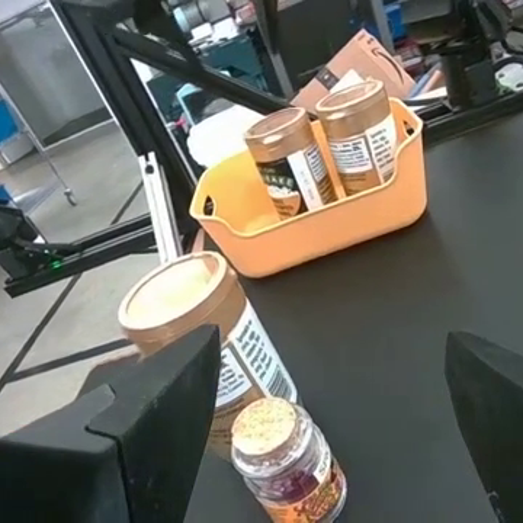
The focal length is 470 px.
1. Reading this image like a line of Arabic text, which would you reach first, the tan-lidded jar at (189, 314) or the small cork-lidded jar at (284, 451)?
the small cork-lidded jar
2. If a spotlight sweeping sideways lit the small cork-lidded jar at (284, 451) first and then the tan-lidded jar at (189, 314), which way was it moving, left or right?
left
